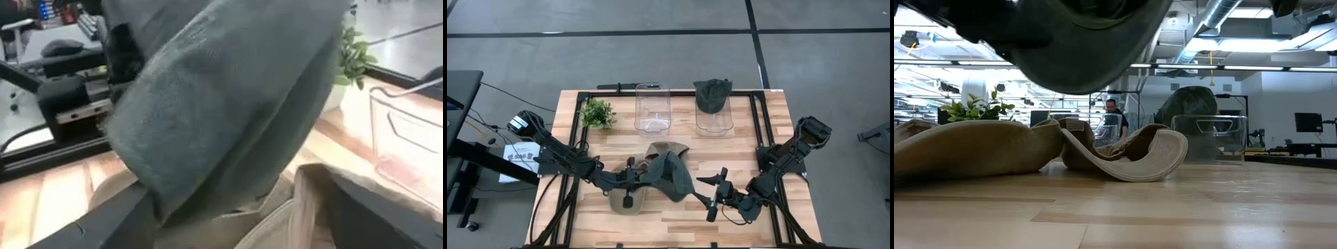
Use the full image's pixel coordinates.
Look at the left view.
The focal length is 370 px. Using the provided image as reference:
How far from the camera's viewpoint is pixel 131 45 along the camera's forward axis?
30.5 centimetres

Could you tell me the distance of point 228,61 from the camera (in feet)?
0.35

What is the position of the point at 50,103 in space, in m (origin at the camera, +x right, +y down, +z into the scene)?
(-0.144, -0.018, 0.302)

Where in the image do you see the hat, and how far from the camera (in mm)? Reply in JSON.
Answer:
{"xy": [229, 90], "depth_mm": 108}

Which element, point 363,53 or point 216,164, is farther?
point 363,53

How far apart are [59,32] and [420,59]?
283.3cm

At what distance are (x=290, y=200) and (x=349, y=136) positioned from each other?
252 millimetres

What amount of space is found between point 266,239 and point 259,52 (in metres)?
0.26

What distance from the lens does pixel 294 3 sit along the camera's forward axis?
110 millimetres

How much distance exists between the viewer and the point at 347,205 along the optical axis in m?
0.09

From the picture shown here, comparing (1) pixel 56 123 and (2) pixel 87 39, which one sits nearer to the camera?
(1) pixel 56 123

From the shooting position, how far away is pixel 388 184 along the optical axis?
45.5 cm

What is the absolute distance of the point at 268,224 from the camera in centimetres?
34.1

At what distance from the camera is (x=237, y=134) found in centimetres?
11.0

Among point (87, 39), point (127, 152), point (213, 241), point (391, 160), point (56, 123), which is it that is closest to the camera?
point (127, 152)

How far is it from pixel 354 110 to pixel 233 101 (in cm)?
58.1

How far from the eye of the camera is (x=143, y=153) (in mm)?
104

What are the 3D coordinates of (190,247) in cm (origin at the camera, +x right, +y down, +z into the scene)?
(-3.3, 13.3, 39.5)
